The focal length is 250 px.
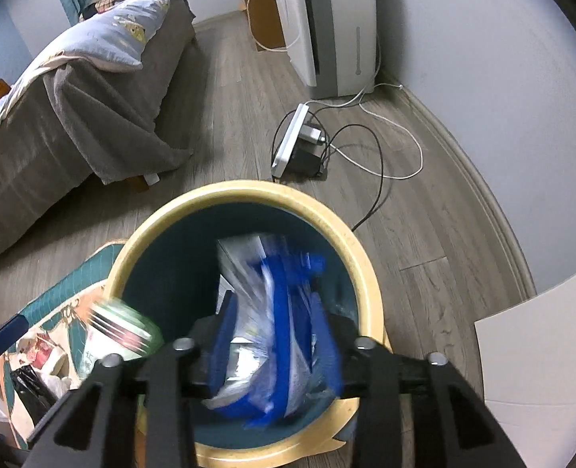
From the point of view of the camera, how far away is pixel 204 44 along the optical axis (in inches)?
52.35

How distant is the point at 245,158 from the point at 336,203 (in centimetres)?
27.5

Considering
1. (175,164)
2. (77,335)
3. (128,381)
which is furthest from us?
(175,164)

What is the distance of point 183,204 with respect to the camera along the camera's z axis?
23.1 centimetres

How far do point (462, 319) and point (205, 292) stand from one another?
46.5 centimetres

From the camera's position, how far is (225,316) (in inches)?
3.68

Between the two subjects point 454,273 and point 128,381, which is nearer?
point 128,381

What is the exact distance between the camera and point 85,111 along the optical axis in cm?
34.8

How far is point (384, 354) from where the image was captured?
70 mm

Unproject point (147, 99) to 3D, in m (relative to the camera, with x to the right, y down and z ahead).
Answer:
(-0.433, -0.429, 0.593)

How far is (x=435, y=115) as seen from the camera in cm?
51.7

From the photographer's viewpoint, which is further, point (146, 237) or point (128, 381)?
point (146, 237)

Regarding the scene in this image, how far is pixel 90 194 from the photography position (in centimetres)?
68.4

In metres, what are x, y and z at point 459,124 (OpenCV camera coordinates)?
(0.416, -0.263, 0.442)

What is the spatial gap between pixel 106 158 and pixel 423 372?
2.097ft

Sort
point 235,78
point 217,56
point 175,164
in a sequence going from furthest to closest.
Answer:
point 217,56 → point 235,78 → point 175,164

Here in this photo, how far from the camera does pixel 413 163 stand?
550 mm

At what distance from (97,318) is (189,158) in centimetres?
60.4

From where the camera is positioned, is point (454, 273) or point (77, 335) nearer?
point (77, 335)

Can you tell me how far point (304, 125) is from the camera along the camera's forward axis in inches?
23.92

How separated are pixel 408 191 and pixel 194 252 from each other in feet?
1.55

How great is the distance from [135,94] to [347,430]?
80.8 centimetres

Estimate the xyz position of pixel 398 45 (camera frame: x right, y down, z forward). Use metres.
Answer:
(0.341, -0.567, 0.519)
